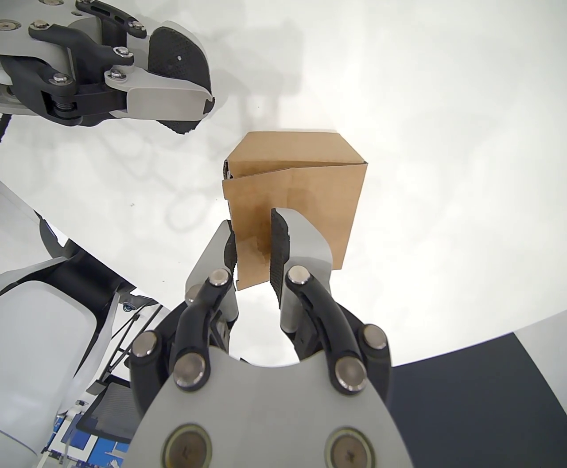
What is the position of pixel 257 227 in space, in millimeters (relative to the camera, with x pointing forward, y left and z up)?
(135, 13, -2)

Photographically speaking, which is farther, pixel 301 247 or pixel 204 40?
pixel 204 40

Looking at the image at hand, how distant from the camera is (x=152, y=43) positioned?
0.107 metres

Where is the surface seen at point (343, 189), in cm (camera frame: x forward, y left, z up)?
(12.2, -3.8, 2.0)

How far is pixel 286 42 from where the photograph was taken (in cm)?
15.3

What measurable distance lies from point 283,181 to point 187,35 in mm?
93

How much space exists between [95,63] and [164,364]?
0.425 feet

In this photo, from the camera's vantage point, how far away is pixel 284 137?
0.555 ft

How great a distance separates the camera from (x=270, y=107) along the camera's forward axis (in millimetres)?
179

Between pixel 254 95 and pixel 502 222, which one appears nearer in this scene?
pixel 254 95

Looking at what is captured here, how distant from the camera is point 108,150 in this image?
0.209 m

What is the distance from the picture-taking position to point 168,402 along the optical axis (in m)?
0.051

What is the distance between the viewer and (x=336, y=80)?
0.164 meters

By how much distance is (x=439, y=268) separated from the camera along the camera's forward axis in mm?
256

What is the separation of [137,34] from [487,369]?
2.087ft

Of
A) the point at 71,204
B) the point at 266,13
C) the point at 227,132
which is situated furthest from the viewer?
the point at 71,204

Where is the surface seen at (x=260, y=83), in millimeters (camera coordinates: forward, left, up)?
(170, 14, 113)

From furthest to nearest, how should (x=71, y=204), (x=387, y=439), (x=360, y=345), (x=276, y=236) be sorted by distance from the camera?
(x=71, y=204) → (x=276, y=236) → (x=360, y=345) → (x=387, y=439)

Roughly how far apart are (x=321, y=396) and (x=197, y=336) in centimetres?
4.0

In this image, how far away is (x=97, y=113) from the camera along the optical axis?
0.326 feet

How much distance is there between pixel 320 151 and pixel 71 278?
29.69 inches

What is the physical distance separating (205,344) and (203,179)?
0.184 metres

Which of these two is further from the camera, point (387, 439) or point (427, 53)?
point (427, 53)
